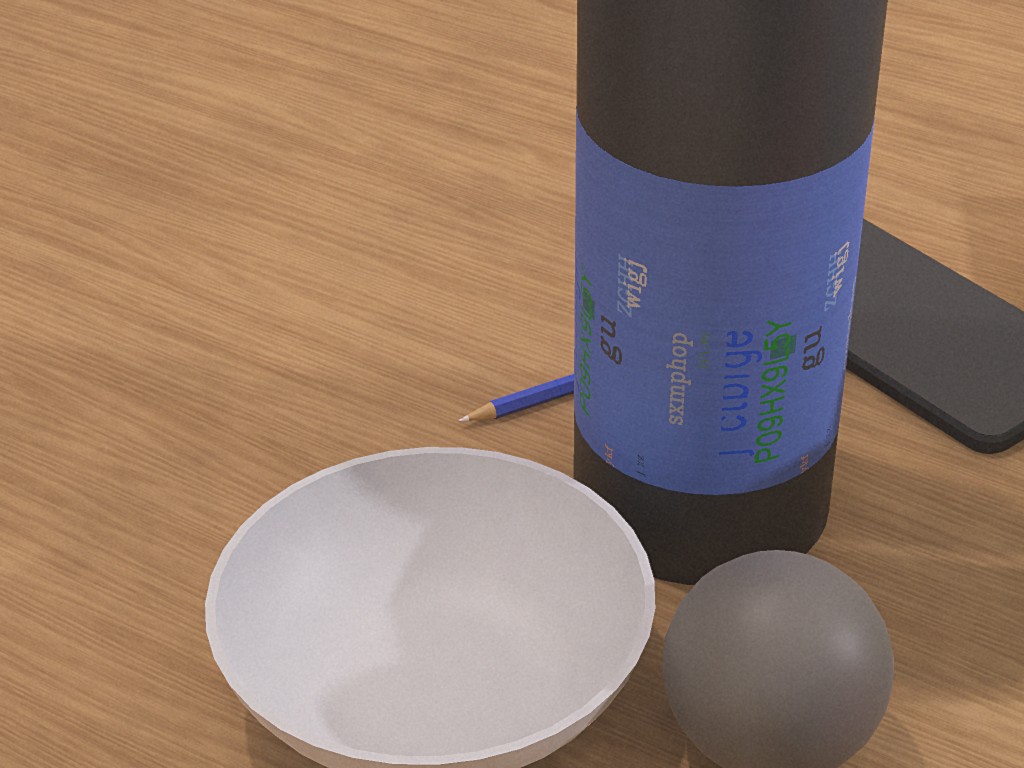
<question>Depth to the spot at (654,284), please.
(a) 27.7cm
(b) 13.1cm
(c) 58.4cm
(d) 6.2cm</question>
<answer>c</answer>
<question>Depth to the ball located at (778,663), please.
(a) 54.6cm
(b) 22.0cm
(c) 34.7cm
(d) 86.0cm</question>
<answer>a</answer>
<question>Depth to the bowl located at (430,610), please.
(a) 14.9cm
(b) 64.0cm
(c) 30.9cm
(d) 7.2cm</question>
<answer>b</answer>
<question>Depth to the spot at (442,484), please.
(a) 30.3cm
(b) 295.1cm
(c) 138.2cm
(d) 64.7cm</question>
<answer>d</answer>
